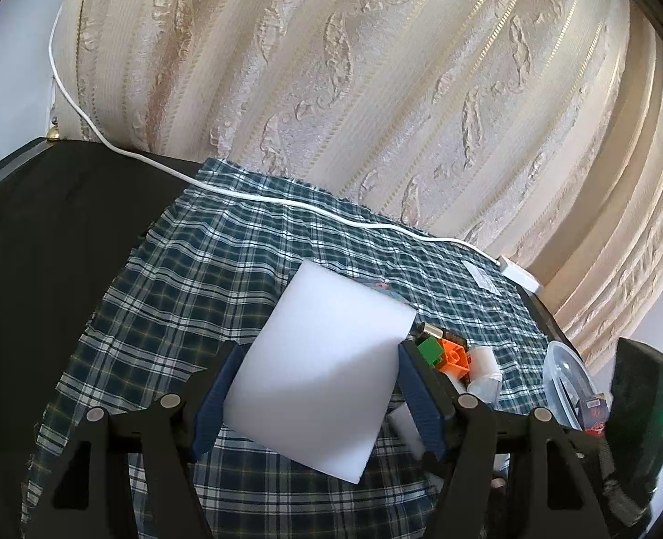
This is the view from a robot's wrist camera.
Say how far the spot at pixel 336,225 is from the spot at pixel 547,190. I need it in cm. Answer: 48.2 centimetres
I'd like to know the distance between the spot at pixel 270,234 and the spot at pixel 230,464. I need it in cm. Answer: 23.7 centimetres
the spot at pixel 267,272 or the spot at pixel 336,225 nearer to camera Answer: the spot at pixel 267,272
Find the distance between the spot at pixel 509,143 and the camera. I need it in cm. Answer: 38.1 centimetres
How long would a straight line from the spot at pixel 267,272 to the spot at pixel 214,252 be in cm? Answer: 5.5 centimetres
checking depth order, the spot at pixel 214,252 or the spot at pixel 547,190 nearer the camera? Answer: the spot at pixel 214,252
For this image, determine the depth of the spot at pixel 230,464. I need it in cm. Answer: 11.8 centimetres
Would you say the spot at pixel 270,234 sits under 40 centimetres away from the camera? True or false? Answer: true
